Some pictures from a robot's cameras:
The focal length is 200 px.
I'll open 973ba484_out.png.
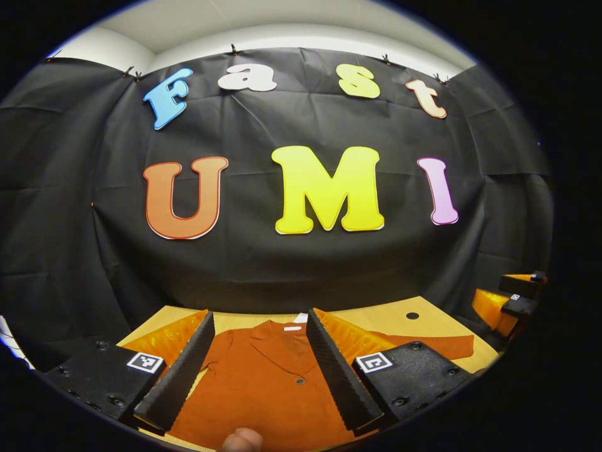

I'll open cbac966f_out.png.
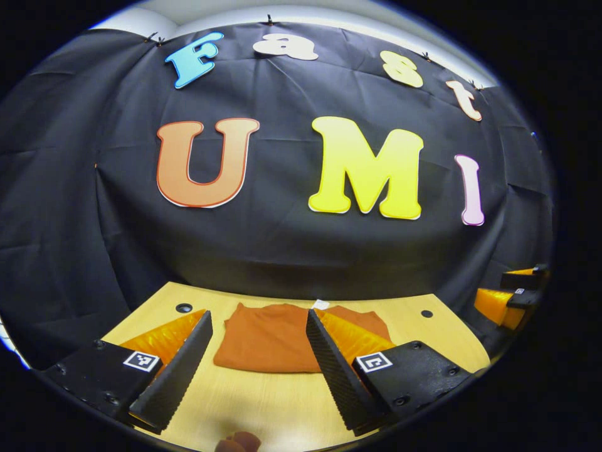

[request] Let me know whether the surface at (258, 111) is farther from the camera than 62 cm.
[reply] No.
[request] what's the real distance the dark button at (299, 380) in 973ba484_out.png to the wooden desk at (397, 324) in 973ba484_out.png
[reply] 37.0 cm.
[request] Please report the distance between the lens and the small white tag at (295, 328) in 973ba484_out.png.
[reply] 53.3 cm.
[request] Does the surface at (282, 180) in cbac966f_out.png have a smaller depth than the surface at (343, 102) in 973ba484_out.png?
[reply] Yes.
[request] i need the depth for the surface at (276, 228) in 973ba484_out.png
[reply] 56.6 cm.
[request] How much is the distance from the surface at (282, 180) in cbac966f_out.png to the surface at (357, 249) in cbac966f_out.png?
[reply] 29.3 cm.
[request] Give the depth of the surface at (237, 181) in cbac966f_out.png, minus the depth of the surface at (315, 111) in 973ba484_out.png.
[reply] -12.1 cm.
